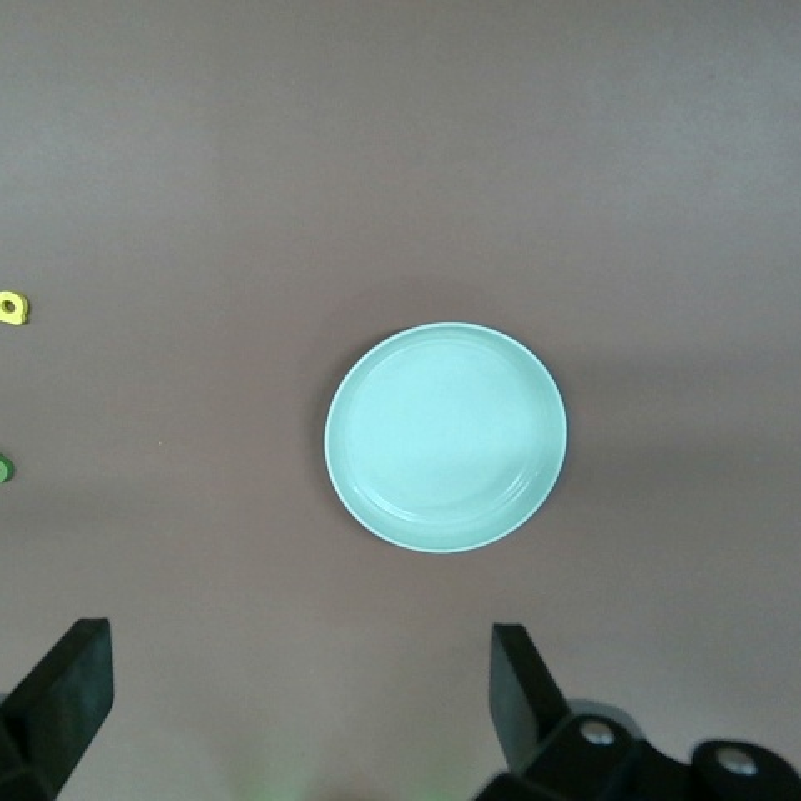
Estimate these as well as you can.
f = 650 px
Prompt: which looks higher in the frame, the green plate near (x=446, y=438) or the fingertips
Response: the green plate near (x=446, y=438)

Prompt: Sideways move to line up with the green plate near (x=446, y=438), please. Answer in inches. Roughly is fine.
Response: right by 4 in

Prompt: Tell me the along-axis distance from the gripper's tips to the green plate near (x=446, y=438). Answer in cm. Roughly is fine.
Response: 38 cm

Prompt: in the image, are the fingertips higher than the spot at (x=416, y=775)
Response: yes

